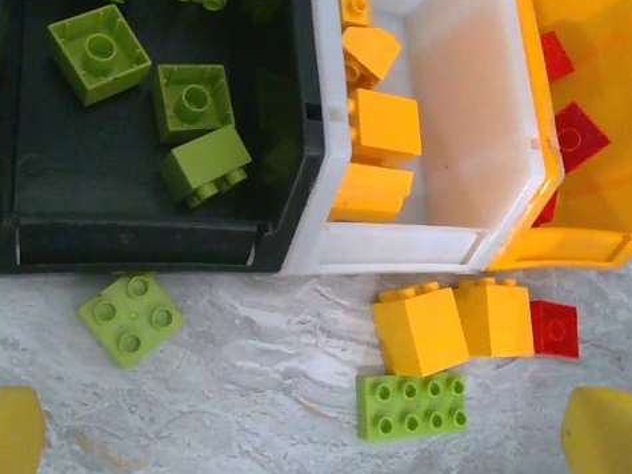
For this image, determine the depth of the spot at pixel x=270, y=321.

26.0 cm.

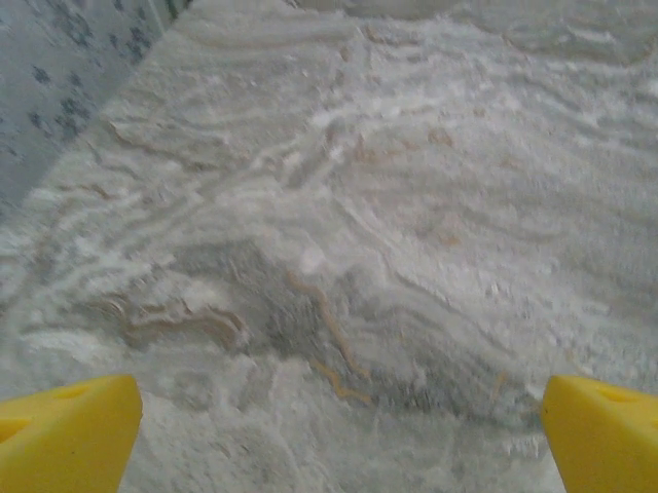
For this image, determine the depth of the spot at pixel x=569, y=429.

8.3 cm.

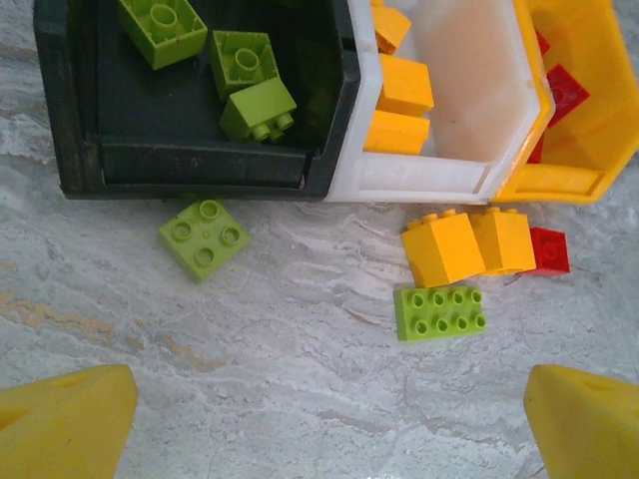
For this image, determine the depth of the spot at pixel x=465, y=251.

24.0 cm.

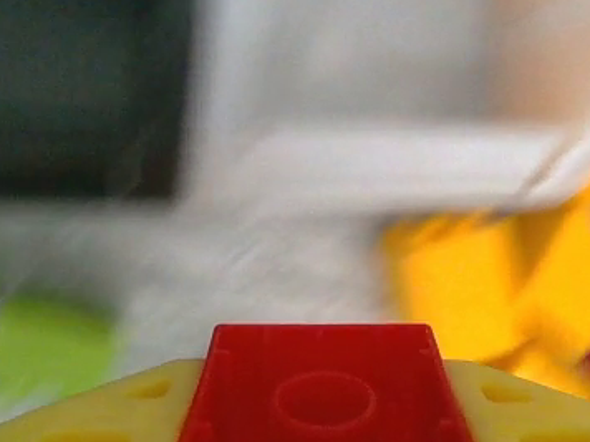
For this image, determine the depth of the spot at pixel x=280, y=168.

17.0 cm.

